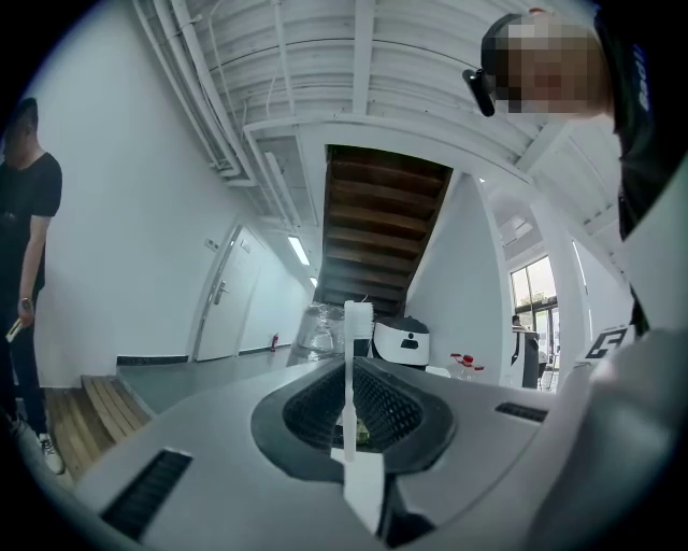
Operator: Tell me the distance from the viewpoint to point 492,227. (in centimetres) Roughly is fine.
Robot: The distance between the lens and point 492,227 is 94 centimetres.
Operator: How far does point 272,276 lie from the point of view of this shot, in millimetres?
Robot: The distance from the camera to point 272,276 is 3359 millimetres.
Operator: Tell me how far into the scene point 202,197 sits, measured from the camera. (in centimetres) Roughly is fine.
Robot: Measured from the camera, point 202,197 is 137 centimetres away.
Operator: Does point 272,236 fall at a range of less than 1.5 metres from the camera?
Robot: nope
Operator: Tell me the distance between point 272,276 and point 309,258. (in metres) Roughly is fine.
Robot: The real-world distance between point 272,276 and point 309,258 is approximately 0.94 metres.
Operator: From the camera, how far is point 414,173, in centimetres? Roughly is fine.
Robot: The depth of point 414,173 is 141 centimetres.
